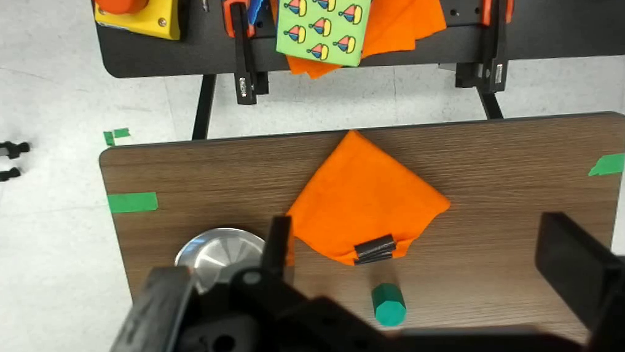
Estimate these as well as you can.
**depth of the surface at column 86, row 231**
~134.7 cm

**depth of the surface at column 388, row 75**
~114.9 cm

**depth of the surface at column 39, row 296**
~143.3 cm

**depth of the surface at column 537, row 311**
~60.1 cm

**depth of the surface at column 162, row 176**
~56.2 cm

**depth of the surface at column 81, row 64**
~119.5 cm

